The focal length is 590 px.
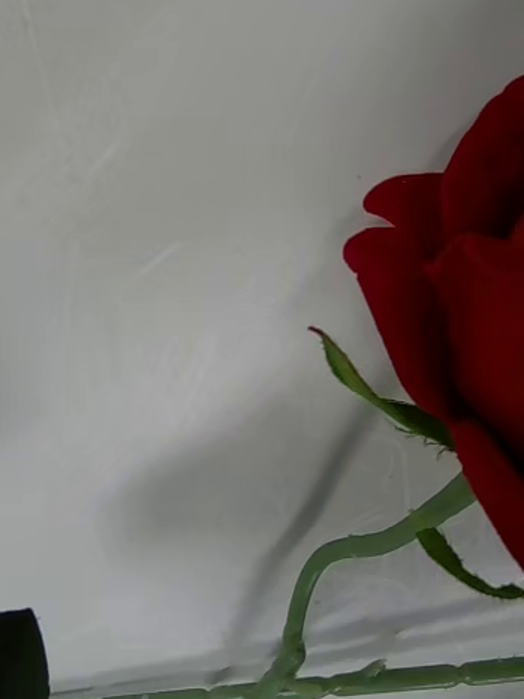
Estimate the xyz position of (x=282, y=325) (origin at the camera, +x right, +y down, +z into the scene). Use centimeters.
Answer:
(0.4, -0.5, 11.4)

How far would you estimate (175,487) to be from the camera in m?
0.132

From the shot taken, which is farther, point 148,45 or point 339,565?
point 339,565

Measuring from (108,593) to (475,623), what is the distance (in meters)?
0.095

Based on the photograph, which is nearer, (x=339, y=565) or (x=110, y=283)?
(x=110, y=283)

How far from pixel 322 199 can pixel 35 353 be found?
0.063 m

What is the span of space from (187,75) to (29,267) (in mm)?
45

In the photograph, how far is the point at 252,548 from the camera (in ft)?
0.462

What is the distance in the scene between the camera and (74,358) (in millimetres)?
117

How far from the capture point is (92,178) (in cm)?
10.1

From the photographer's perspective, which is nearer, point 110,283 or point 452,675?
point 110,283

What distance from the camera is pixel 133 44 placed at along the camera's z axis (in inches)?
3.60

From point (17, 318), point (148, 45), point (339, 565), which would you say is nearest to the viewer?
point (148, 45)

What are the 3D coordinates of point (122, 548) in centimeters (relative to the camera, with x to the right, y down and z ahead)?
(-3.3, 4.7, 14.1)

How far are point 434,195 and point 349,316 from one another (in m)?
0.028

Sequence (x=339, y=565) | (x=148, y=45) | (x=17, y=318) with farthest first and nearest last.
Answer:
(x=339, y=565)
(x=17, y=318)
(x=148, y=45)

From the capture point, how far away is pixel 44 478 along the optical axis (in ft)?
0.430

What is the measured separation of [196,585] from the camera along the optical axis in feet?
0.481

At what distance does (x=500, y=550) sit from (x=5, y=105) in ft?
0.464

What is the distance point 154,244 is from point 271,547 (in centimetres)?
7.7

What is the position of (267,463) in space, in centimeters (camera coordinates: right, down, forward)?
(0.1, 2.5, 12.9)

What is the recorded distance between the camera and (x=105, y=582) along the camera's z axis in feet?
0.479

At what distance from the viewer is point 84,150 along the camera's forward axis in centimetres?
9.9
